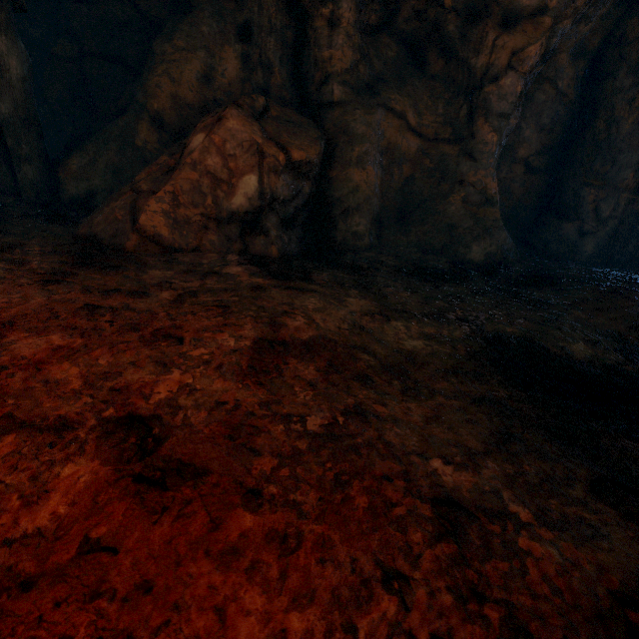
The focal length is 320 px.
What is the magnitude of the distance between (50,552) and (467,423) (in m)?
1.53

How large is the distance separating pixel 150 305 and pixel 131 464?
1.17m

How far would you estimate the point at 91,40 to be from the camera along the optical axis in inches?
172

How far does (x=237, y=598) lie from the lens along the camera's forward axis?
74cm

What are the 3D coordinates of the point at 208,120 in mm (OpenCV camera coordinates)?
(-988, -1768, 2836)

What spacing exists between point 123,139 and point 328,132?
7.78 ft

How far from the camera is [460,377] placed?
183 cm

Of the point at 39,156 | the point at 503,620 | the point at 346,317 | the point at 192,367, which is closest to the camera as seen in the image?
the point at 503,620

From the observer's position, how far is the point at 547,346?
221 centimetres

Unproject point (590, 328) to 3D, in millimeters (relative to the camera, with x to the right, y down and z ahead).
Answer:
(2187, 77, 2578)

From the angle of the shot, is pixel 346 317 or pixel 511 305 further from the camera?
pixel 511 305

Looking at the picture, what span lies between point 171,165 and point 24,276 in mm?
1588

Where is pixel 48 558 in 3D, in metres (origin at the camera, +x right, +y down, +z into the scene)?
(-0.67, 0.59, 0.79)

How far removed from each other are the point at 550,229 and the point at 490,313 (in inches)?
155

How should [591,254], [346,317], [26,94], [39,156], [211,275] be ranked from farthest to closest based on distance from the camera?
[591,254]
[39,156]
[26,94]
[211,275]
[346,317]

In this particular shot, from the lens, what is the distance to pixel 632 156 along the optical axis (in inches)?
179

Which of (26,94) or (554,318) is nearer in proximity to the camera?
(554,318)

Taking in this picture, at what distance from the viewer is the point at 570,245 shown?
17.2 ft

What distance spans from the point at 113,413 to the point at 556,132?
6.96m

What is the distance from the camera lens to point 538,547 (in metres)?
0.96

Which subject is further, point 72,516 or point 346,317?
point 346,317

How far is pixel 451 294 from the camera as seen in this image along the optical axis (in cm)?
284

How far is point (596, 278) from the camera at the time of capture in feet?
12.0
